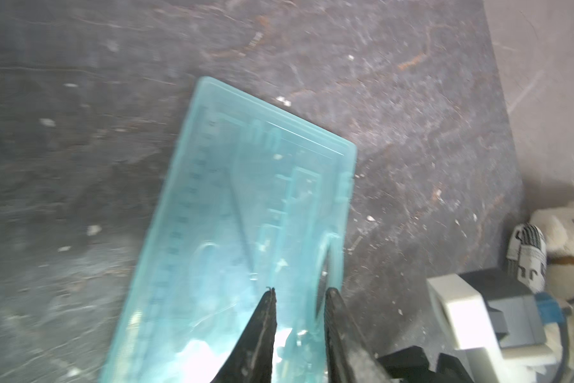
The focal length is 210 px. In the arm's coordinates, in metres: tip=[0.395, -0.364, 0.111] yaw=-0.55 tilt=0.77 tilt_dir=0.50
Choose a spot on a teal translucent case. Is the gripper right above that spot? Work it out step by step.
Teal translucent case: at (247, 232)
Spot straight below the gripper: (252, 269)
Error right in the image: about -0.007 m
Error up in the image: about 0.029 m
Image right, in the arm's axes = (cos(yaw), sin(yaw)) = (cos(-0.55), sin(-0.55)) = (0.853, -0.523)
Image up, in the arm's axes = (-sin(yaw), cos(yaw)) = (0.523, 0.853)
Move = error right * image right + error up * image up = -0.007 * (0.853, -0.523) + 0.029 * (0.523, 0.853) = (0.009, 0.028) m
Target = tip + move = (0.395, -0.364) + (0.009, 0.028) = (0.404, -0.336) m
Length of the move = sqrt(0.009^2 + 0.028^2) = 0.029 m
Lined up (within 0.02 m)? 0.029 >= 0.02, so no
